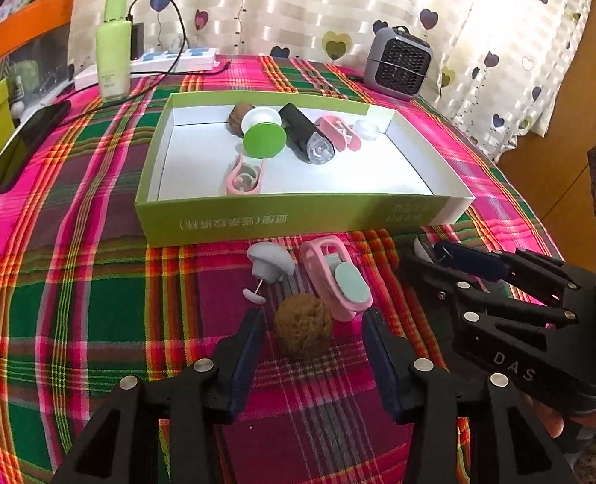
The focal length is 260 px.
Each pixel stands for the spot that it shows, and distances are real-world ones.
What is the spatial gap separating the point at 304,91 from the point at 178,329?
336mm

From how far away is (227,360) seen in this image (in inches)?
3.10

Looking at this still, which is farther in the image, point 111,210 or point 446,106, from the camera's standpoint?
point 446,106

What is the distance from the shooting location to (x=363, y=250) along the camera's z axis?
0.168m

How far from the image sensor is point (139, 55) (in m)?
0.294

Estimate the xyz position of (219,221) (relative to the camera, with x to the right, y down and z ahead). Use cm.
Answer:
(-4.1, -1.1, 13.4)

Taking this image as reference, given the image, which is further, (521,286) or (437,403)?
(521,286)

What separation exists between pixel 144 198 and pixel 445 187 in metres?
0.239

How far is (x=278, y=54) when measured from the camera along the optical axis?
1.472 ft

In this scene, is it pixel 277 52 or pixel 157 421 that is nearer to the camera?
pixel 157 421

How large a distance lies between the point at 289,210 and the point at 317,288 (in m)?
0.044

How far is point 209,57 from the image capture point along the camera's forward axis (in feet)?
1.049

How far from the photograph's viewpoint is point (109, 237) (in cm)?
13.4

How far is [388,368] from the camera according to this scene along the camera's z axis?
0.074 m

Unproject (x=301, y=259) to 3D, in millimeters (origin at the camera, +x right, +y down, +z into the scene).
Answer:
(2, 10, 153)

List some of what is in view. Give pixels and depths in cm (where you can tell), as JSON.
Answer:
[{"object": "phone", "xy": [22, 145]}, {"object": "brown walnut", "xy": [303, 332], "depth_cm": 10.9}, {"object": "grey mushroom-shaped pin", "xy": [270, 262], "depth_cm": 12.5}]

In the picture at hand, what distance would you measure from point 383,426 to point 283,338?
68 mm

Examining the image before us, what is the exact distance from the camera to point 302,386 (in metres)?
0.110
